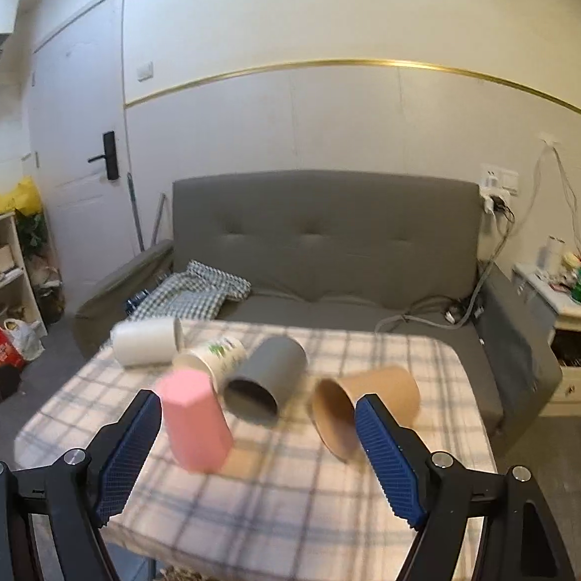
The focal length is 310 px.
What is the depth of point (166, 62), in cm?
98.0
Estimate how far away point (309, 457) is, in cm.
29.6
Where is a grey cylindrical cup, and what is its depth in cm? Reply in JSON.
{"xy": [255, 398], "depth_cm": 37.5}
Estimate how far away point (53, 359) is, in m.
1.396
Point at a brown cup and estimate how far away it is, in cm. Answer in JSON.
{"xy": [340, 429], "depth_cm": 32.1}
